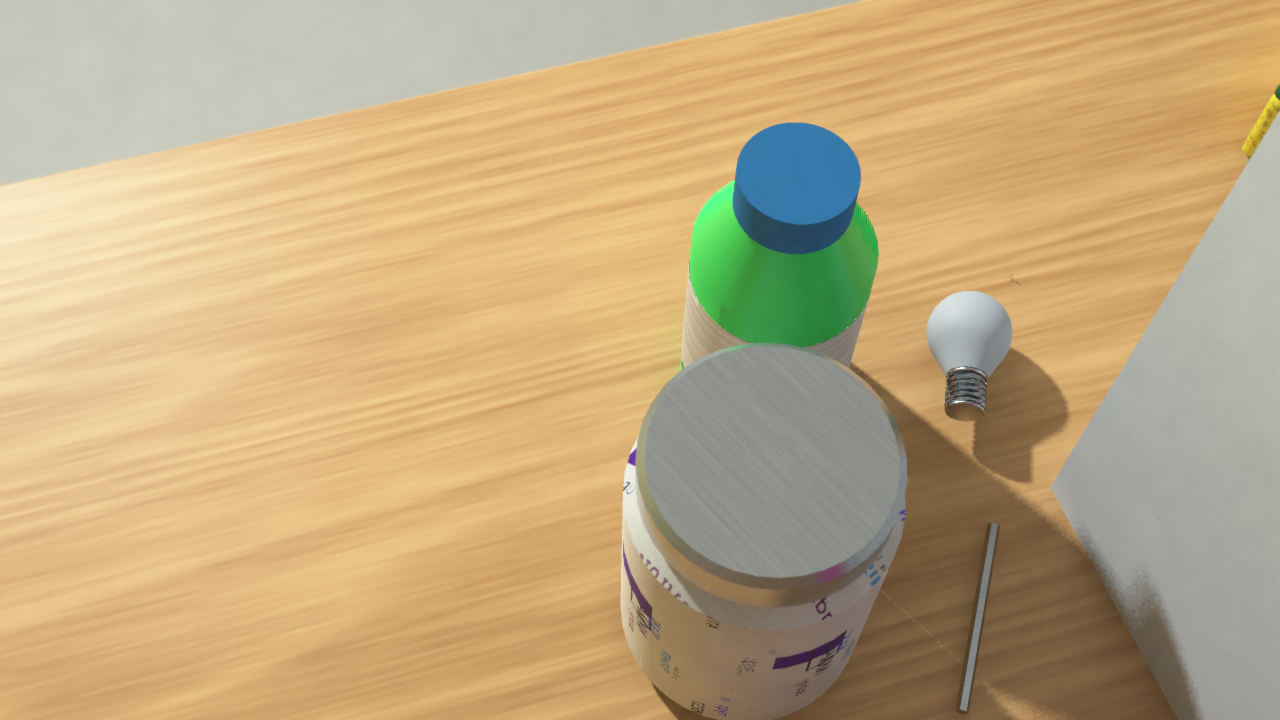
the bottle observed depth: 376 mm
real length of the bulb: 32 mm
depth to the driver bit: 428 mm
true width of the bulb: 21 mm
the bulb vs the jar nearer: the jar
